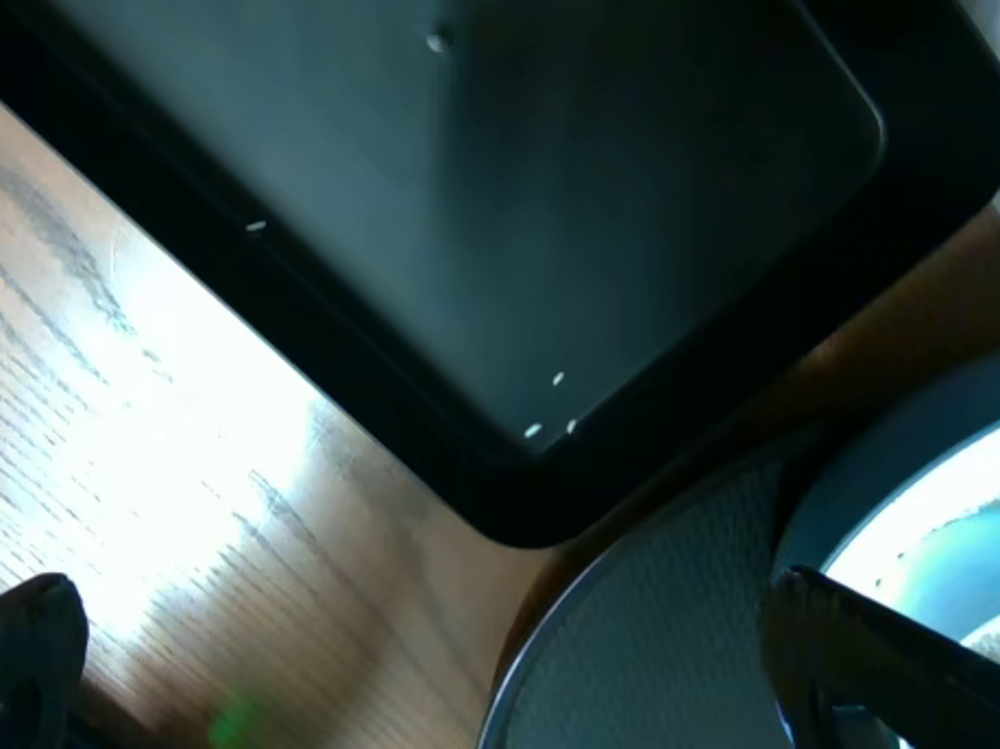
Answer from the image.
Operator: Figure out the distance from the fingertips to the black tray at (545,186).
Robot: 166 millimetres.
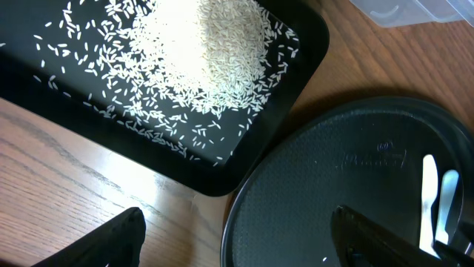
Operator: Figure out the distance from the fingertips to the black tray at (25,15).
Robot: 241 millimetres.
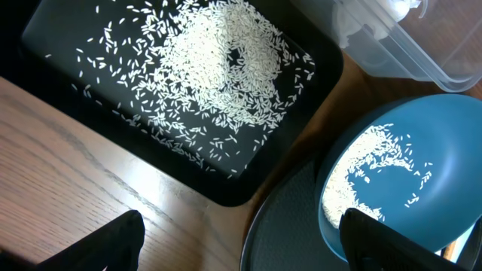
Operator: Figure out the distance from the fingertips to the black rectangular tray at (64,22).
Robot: 257 millimetres.
